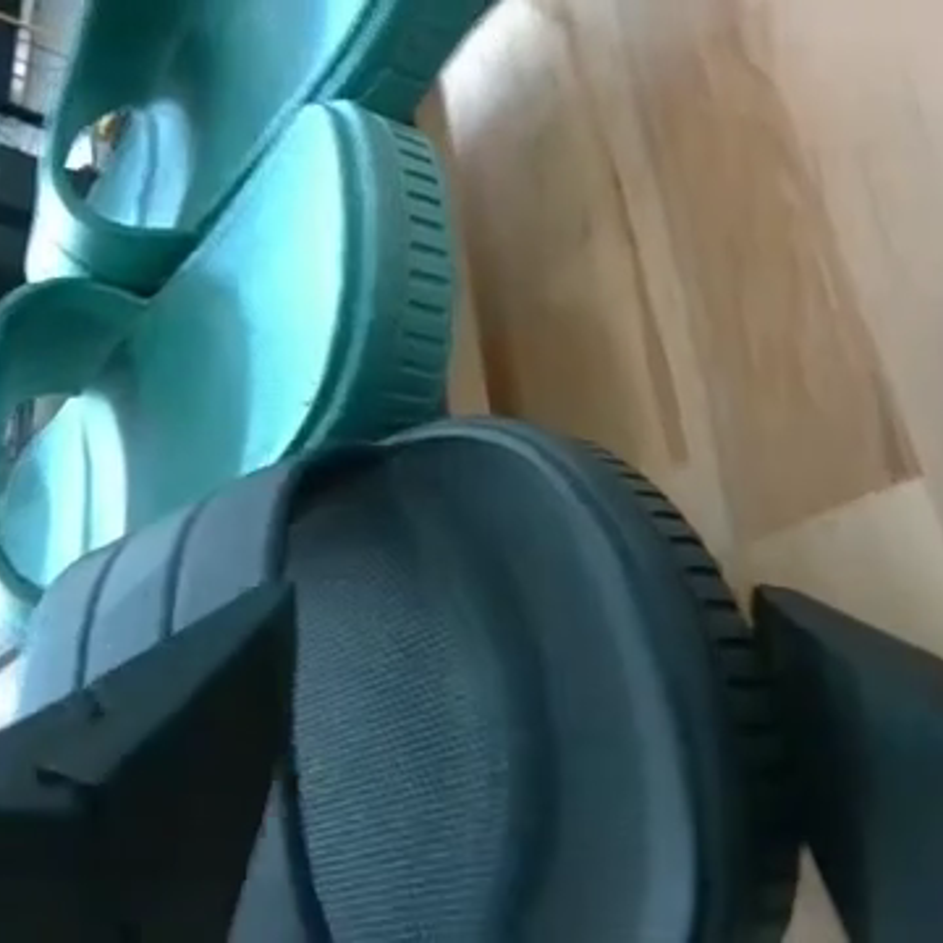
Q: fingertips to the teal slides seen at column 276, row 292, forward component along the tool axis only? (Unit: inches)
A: ~3.3 inches
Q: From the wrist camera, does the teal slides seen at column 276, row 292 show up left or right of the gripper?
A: left
